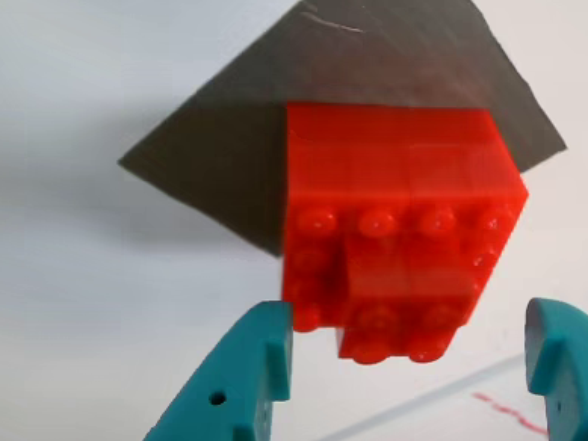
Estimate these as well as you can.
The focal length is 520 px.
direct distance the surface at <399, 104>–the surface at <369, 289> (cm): 3.0
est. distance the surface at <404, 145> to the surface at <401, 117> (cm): 0.6
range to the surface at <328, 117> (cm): 7.8
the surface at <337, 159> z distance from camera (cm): 7.2
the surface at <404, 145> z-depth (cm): 7.6
